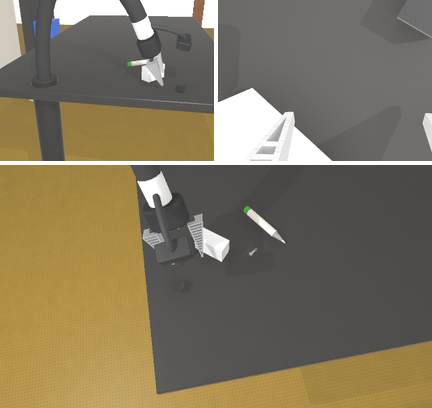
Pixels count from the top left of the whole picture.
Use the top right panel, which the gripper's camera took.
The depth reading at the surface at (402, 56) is 13.4 centimeters.
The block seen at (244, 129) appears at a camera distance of 13.5 centimeters.
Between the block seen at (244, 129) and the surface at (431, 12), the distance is 11.6 centimeters.
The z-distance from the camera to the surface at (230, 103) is 14.4 centimeters.
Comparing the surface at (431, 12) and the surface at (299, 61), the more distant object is the surface at (299, 61).
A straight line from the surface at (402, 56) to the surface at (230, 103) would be 10.6 centimeters long.
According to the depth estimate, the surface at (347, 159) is 16.0 centimeters from the camera.
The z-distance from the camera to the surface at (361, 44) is 13.9 centimeters.
